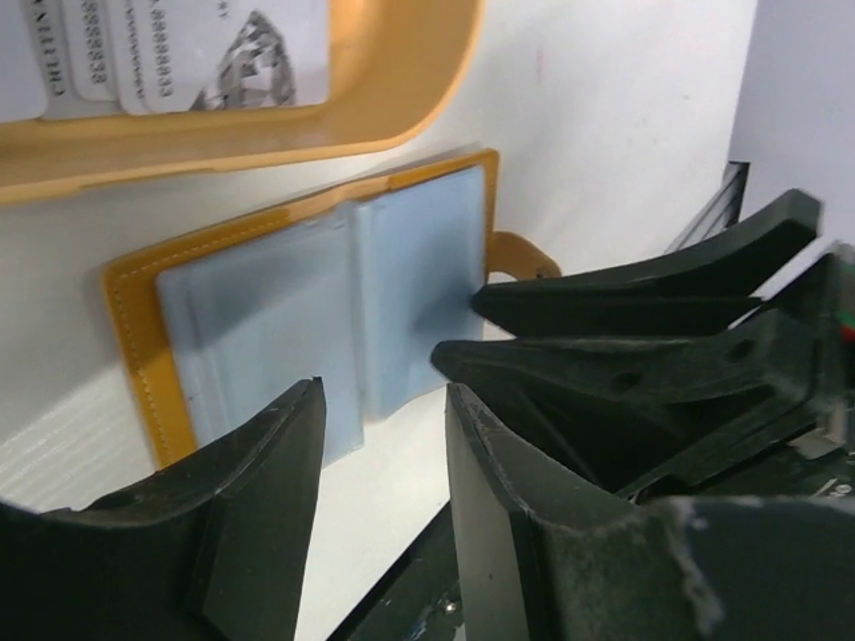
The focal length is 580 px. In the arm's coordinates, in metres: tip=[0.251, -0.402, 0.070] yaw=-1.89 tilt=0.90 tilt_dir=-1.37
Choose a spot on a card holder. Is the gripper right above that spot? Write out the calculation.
Card holder: pixel (319, 287)
Going straight down, the gripper lands at: (258, 322)
Offset right in the image ≈ 0.024 m
Offset up in the image ≈ 0.005 m
Image right, in the arm's axes = (cos(yaw), sin(yaw)) = (cos(-1.89), sin(-1.89)) = (-0.314, -0.949)
Image up, in the arm's axes = (-sin(yaw), cos(yaw)) = (0.949, -0.314)
Move = offset right × image right + offset up × image up = 0.024 × (-0.314, -0.949) + 0.005 × (0.949, -0.314) = (-0.003, -0.024) m
New position = tip + move = (0.251, -0.402) + (-0.003, -0.024) = (0.248, -0.426) m
Distance to move = √((-0.003)² + (-0.024)²) = 0.024 m
Lined up (within 0.02 m)? 0.024 ≥ 0.02, so no
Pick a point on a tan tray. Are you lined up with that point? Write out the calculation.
Tan tray: pixel (402, 40)
Going straight down, the gripper lands at: (258, 322)
Offset right in the image ≈ 0.046 m
Offset up in the image ≈ 0.080 m
Image right, in the arm's axes = (cos(yaw), sin(yaw)) = (cos(-1.89), sin(-1.89)) = (-0.314, -0.949)
Image up, in the arm's axes = (-sin(yaw), cos(yaw)) = (0.949, -0.314)
Move = offset right × image right + offset up × image up = 0.046 × (-0.314, -0.949) + 0.080 × (0.949, -0.314) = (0.061, -0.069) m
New position = tip + move = (0.251, -0.402) + (0.061, -0.069) = (0.312, -0.471) m
Distance to move = √(0.061² + (-0.069)²) = 0.092 m
Lined up (within 0.02 m)? 0.092 ≥ 0.02, so no
